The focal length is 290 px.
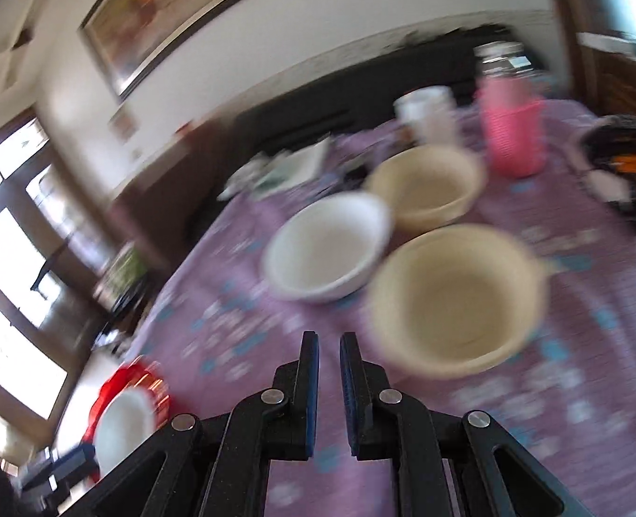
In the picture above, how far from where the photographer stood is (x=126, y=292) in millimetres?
1412

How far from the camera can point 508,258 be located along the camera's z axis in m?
0.21

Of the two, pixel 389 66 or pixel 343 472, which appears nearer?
pixel 343 472

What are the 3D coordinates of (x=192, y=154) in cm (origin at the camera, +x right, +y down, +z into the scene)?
(-76.3, -63.3, 154.8)

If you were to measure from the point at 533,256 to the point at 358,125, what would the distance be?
133.3cm

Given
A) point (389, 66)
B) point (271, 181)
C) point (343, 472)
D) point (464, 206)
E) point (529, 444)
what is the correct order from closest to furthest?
1. point (529, 444)
2. point (343, 472)
3. point (464, 206)
4. point (271, 181)
5. point (389, 66)

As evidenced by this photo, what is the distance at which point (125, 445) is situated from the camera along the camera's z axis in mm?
252

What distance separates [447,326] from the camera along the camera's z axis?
0.772ft

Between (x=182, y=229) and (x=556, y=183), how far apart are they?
5.298 feet

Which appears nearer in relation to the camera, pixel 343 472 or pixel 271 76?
pixel 343 472

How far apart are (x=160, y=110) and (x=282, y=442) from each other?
97.44 inches

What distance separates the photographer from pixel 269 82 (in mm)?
1563

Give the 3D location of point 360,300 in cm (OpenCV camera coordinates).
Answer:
(4.5, 4.5, 30.0)

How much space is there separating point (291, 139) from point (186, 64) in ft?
3.36

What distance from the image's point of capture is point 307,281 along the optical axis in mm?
346

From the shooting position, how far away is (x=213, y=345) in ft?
1.17

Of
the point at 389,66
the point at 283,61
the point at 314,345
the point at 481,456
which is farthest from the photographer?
the point at 283,61

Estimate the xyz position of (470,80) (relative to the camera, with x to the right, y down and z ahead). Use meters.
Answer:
(0.729, -0.864, 1.054)

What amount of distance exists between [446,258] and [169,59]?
2.24m

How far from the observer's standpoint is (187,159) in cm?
151.7

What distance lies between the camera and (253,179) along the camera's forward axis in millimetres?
678

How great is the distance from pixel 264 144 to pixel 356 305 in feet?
5.07

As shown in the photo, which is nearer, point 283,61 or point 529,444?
point 529,444
